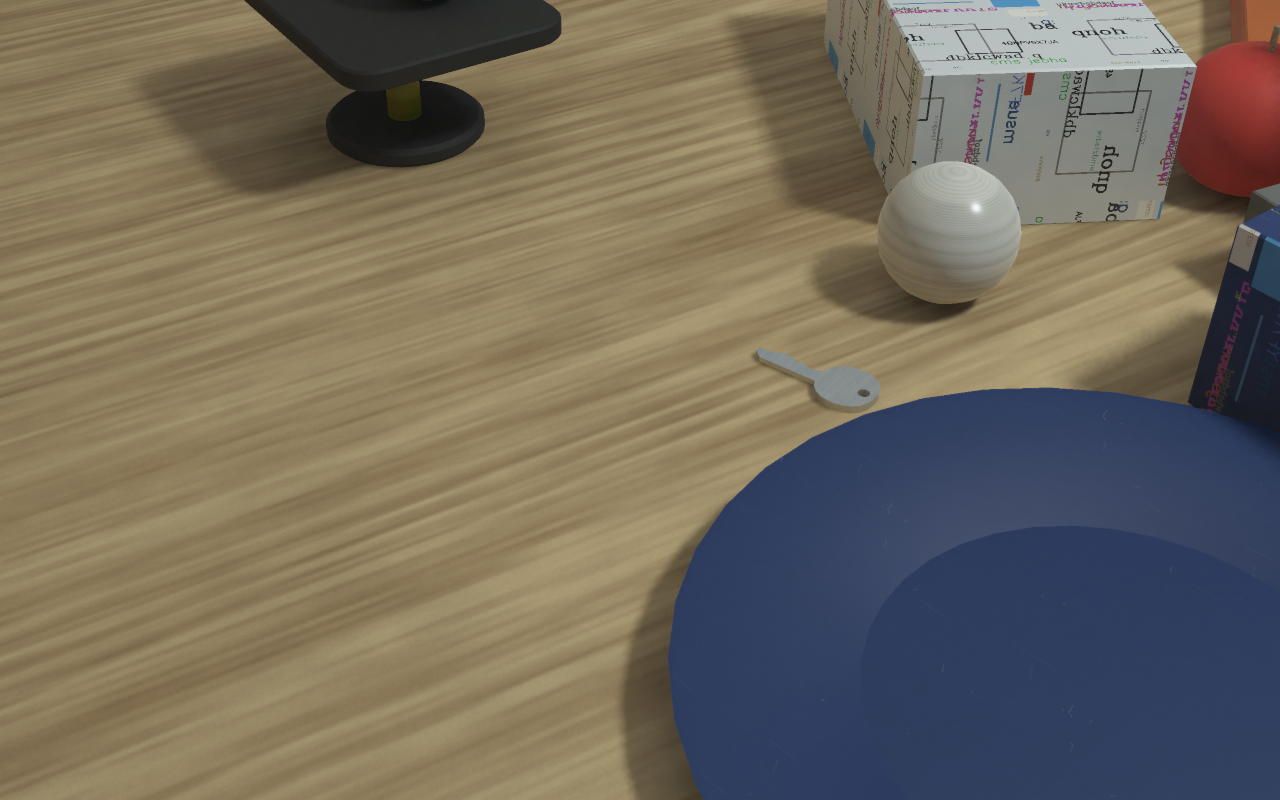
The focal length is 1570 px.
[INFO] the ball est. width: 4.7 centimeters.
